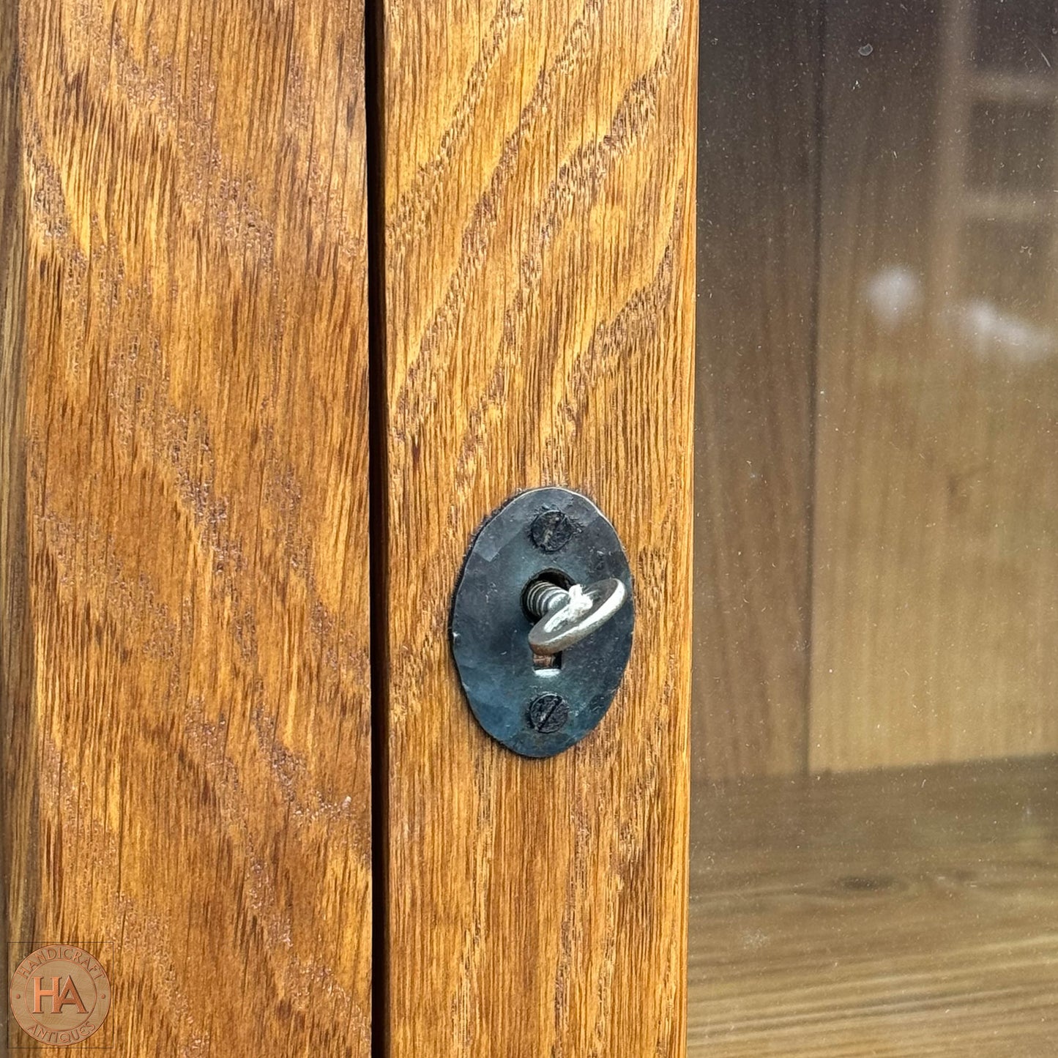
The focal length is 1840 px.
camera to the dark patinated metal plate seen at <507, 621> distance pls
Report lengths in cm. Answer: 35.6 centimeters
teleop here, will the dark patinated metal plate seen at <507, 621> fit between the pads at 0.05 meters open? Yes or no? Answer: Yes
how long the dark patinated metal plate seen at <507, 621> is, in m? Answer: 0.052 meters
